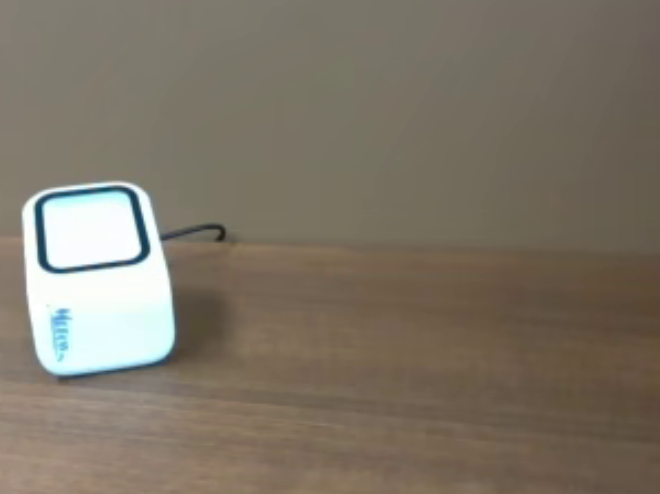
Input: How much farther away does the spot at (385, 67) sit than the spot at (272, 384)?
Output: 13.1 cm
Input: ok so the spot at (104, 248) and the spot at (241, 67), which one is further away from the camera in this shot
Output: the spot at (241, 67)
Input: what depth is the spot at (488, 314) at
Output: 53.1 cm
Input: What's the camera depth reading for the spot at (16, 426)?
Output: 38.5 cm
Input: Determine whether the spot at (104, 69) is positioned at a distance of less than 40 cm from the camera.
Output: no
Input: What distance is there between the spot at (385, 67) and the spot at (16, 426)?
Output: 37.5 cm
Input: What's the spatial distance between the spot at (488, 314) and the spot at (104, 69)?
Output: 35.5 cm
